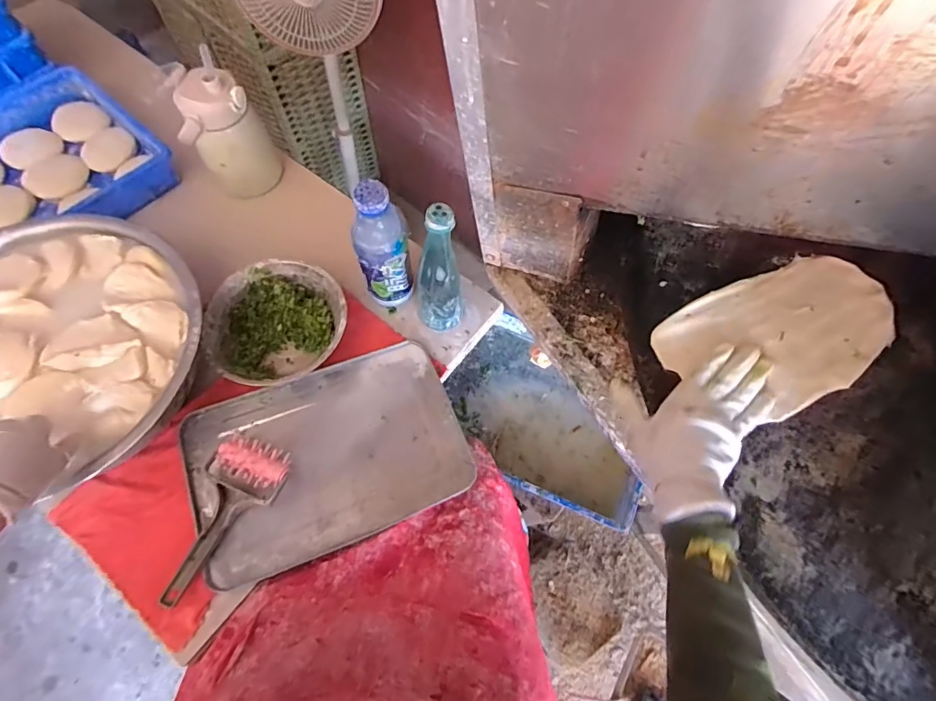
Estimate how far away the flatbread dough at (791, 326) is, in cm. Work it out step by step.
Endpoints: (682, 378), (877, 281)
Actual size ~ 23.1 cm
Size in the image = sqrt((877 - 682)**2 + (378 - 281)**2) = 218 px
Focal length ~ 460 px
Depth = focal length * actual size / size in the image = 460 * 23.1 / 218 = 48.7 cm
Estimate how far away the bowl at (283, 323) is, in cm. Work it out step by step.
Endpoints: (205, 322), (347, 322)
Actual size ~ 20.3 cm
Size in the image = 347 - 205 = 142 px
Depth = focal length * actual size / size in the image = 460 * 20.3 / 142 = 65.8 cm
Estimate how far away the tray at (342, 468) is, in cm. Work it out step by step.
Endpoints: (191, 507), (457, 419)
Actual size ~ 36.9 cm
Size in the image = sqrt((457 - 191)**2 + (507 - 419)**2) = 280 px
Depth = focal length * actual size / size in the image = 460 * 36.9 / 280 = 60.6 cm
